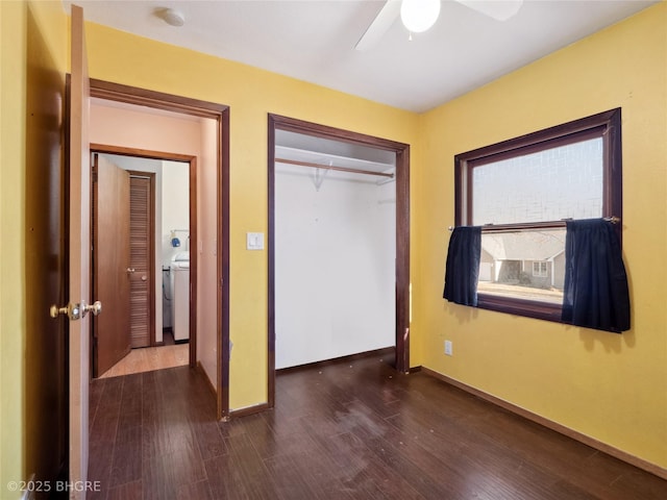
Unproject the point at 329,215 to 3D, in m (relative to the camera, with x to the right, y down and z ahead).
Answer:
(-0.04, -0.36, 3.34)

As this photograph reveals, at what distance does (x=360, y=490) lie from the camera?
1.55 m

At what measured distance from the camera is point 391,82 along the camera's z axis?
8.06ft

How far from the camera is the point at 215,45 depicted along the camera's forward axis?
2.02 m

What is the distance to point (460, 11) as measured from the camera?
1695mm

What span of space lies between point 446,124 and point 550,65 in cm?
85

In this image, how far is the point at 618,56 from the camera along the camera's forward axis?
1.79 meters

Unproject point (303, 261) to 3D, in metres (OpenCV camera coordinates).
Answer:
(-0.29, 0.12, 3.19)

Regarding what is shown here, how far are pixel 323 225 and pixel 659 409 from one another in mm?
2651

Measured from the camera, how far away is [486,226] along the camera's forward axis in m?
2.51

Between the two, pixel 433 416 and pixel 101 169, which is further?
pixel 101 169

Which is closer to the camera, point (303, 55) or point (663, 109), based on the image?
point (663, 109)

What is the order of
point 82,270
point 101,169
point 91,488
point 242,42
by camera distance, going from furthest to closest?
point 101,169 > point 242,42 > point 91,488 > point 82,270

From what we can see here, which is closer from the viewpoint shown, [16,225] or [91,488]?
[16,225]

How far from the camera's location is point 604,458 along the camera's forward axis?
1791mm

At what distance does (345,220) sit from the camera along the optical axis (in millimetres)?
3434

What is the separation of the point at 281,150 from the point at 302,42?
102 centimetres

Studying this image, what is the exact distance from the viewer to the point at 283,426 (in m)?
2.11

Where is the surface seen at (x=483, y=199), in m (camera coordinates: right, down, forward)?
(1.22, -0.41, 2.62)

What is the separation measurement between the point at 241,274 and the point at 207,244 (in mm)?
718

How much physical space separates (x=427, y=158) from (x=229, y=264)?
2.01m

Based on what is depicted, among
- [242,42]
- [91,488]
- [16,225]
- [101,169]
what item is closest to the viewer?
[16,225]

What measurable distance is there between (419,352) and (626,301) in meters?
1.69
